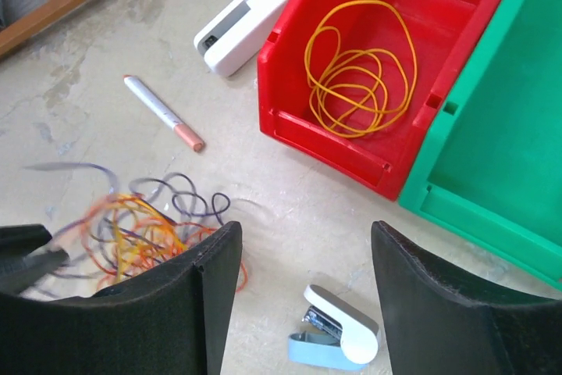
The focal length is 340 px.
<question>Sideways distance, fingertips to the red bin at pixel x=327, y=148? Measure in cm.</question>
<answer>Probably 1.5 cm right.</answer>
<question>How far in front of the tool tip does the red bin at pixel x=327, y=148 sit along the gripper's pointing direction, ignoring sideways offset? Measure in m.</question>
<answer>Roughly 0.095 m ahead of the tips.</answer>
